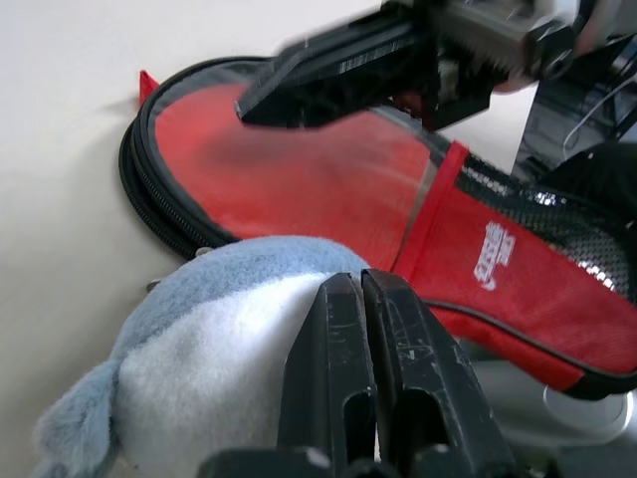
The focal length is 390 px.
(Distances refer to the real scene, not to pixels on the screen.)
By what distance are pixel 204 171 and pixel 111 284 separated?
62mm

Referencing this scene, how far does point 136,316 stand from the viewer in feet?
0.31

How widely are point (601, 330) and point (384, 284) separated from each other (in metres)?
0.14

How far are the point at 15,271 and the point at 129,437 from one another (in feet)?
0.34

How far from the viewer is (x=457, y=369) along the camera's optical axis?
62 mm

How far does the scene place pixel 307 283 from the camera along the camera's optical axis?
0.10 meters

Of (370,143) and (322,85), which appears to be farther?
(370,143)

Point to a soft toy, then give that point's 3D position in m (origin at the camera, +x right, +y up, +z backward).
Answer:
(200, 349), at (-0.025, -0.023, -0.083)

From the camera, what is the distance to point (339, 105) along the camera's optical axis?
0.15m

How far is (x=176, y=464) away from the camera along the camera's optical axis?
7.6cm

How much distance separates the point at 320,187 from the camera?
7.42 inches

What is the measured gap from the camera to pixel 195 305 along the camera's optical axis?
9.1 cm

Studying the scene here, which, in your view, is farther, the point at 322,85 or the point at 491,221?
the point at 491,221

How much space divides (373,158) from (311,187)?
4.7 cm

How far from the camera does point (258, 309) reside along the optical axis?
91mm

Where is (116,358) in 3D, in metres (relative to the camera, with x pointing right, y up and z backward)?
(-0.046, -0.027, -0.088)

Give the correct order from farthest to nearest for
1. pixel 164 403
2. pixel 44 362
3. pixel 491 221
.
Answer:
pixel 491 221
pixel 44 362
pixel 164 403

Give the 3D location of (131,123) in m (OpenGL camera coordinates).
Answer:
(-0.093, 0.058, -0.195)
